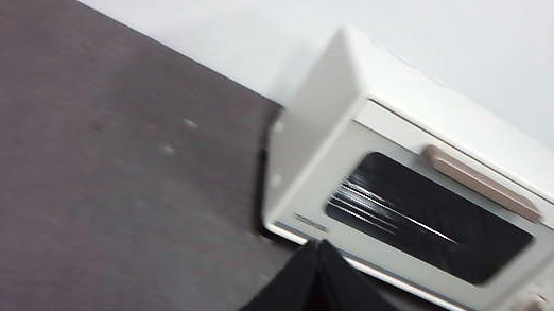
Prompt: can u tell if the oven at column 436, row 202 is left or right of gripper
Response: I'm going with right.

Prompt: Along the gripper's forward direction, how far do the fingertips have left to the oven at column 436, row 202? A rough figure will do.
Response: The oven at column 436, row 202 is 13 inches ahead.

